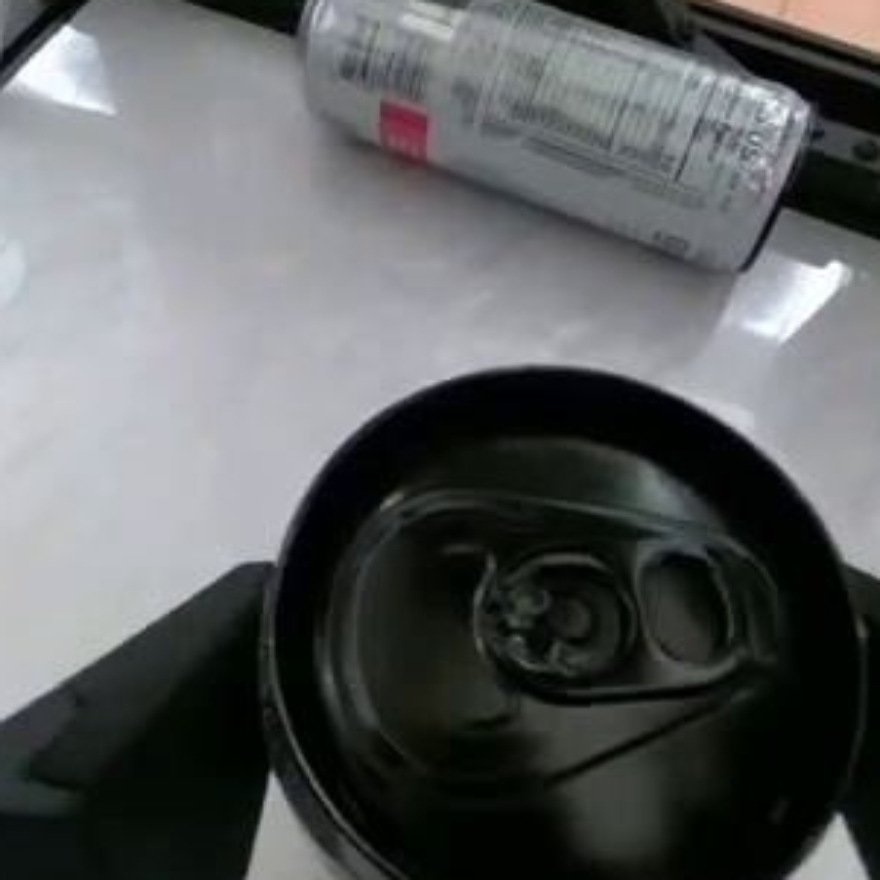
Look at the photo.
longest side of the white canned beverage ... 15.1 cm
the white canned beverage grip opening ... 5.4 cm
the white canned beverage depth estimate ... 27.8 cm
